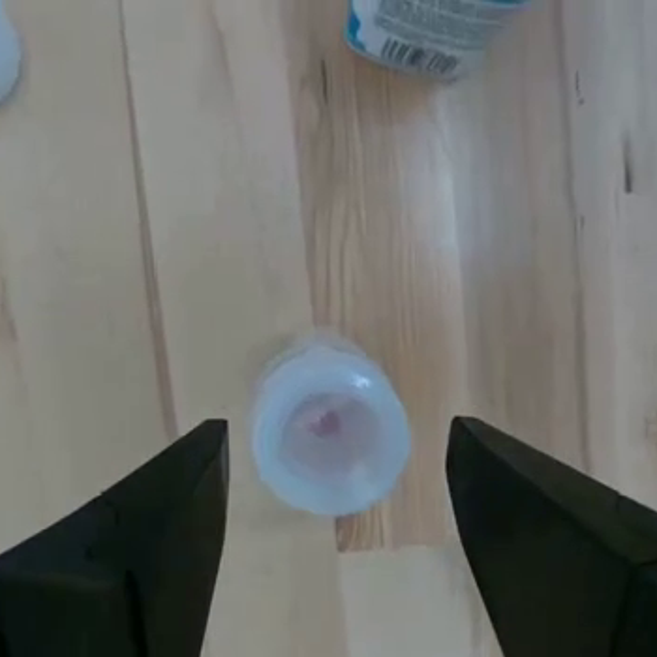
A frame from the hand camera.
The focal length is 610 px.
Estimate the sideways and vertical offset of the labelled white bottle at <436, 29> from the gripper's line of sight.
[1] right: 24 millimeters; up: 73 millimeters [2] right: 24 millimeters; down: 73 millimeters [3] left: 24 millimeters; down: 73 millimeters [4] left: 24 millimeters; up: 73 millimeters
1
I want to know the distance between the gripper fingertips and the small translucent bottle at <327, 423>.
12 millimeters.
find the forward offset of the labelled white bottle at <436, 29> from the fingertips along the gripper's axis
[1] 230 millimeters [2] 112 millimeters [3] 55 millimeters
3
